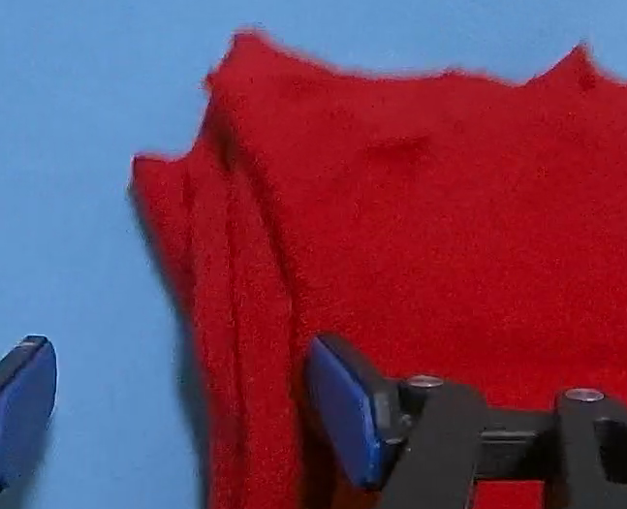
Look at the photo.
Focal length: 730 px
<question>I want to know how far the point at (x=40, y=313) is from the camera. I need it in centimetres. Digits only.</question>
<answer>16.7</answer>
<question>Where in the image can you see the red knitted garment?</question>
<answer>(x=472, y=233)</answer>
